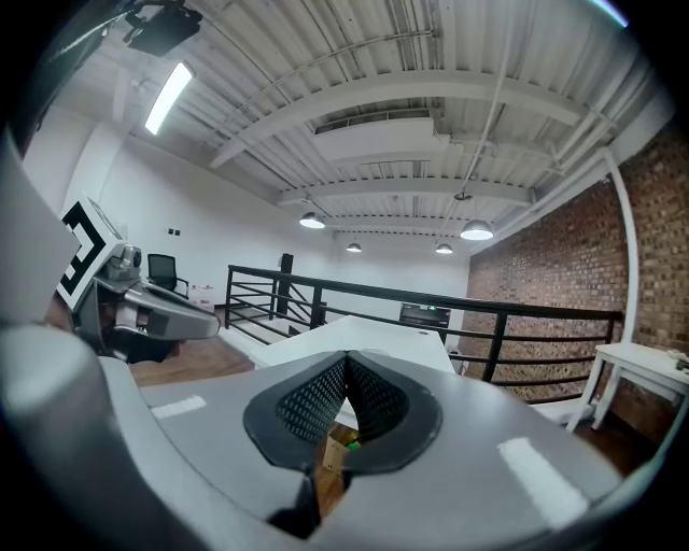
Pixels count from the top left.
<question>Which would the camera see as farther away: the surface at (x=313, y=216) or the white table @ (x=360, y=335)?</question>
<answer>The surface at (x=313, y=216) is the farther one.</answer>
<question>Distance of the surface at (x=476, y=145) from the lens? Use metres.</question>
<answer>It's about 1.403 metres away.</answer>
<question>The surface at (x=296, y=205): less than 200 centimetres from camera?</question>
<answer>no</answer>
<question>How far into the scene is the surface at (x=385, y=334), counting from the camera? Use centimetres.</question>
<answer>It's about 81.1 centimetres away.</answer>
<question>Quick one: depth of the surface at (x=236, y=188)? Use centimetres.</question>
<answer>Close to 296.1 centimetres.</answer>
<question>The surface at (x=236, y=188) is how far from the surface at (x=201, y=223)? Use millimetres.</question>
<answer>Looks like 1087 millimetres.</answer>
